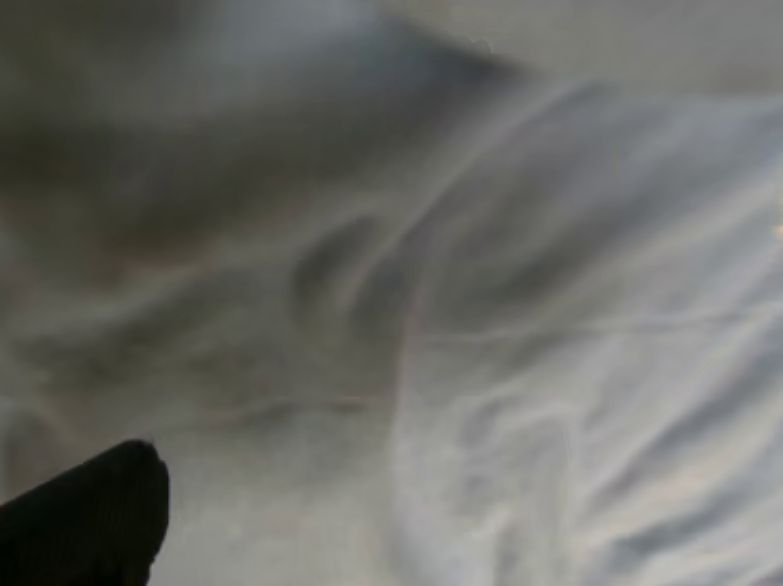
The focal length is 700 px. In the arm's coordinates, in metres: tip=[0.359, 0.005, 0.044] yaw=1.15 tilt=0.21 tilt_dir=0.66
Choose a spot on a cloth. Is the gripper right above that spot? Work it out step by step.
Cloth: at (496, 307)
Where the gripper would land: (443, 275)
Offset right in the picture ≈ 0.011 m
Offset up in the picture ≈ -0.009 m
Picture right, in the arm's axes = (cos(yaw), sin(yaw)) = (cos(1.15), sin(1.15)) = (0.408, 0.913)
Picture up, in the arm's axes = (-sin(yaw), cos(yaw)) = (-0.913, 0.408)
Move = offset right × picture right + offset up × picture up = 0.011 × (0.408, 0.913) + (-0.009) × (-0.913, 0.408) = (0.013, 0.006) m
Target = tip + move = (0.359, 0.005) + (0.013, 0.006) = (0.372, 0.011) m
Length of the move = √(0.013² + 0.006²) = 0.014 m
Lined up (within 0.02 m)? 0.014 < 0.02, so yes
